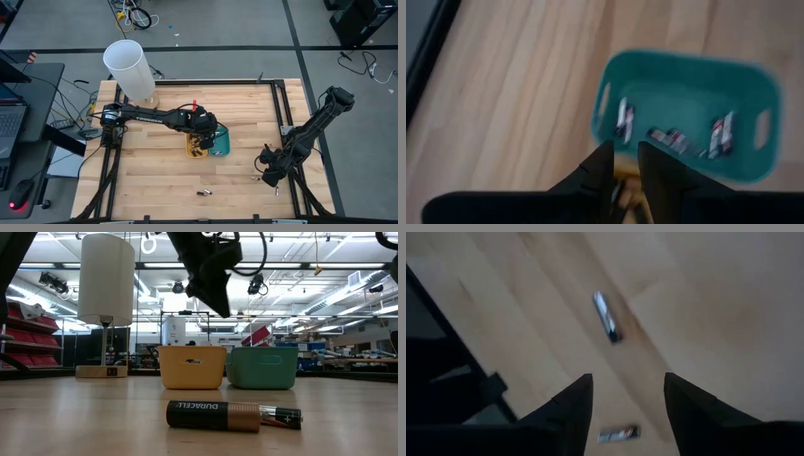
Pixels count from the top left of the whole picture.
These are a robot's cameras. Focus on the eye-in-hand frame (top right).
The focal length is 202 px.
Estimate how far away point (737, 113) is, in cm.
21.6
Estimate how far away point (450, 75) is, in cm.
30.2
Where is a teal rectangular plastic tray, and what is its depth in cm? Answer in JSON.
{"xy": [689, 118], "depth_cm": 22.9}
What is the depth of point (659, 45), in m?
0.26
